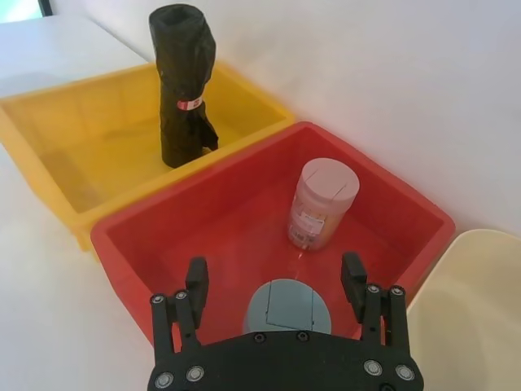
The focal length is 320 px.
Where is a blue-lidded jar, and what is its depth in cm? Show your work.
Location: (287, 305)
Edge pixels: (248, 305), (327, 306)
Apparent span = √((327 − 248)² + (306 − 305)²) = 79 px
Real span ≈ 4.7 cm
Depth = focal length × real span ÷ apparent span = 320 × 4.7 ÷ 79 = 19.0 cm
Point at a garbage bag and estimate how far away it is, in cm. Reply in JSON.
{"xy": [184, 82], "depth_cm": 27.6}
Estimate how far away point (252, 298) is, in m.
0.18
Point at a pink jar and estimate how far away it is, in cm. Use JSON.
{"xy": [321, 204], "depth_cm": 25.9}
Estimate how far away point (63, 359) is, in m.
0.23
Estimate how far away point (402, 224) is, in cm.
30.4
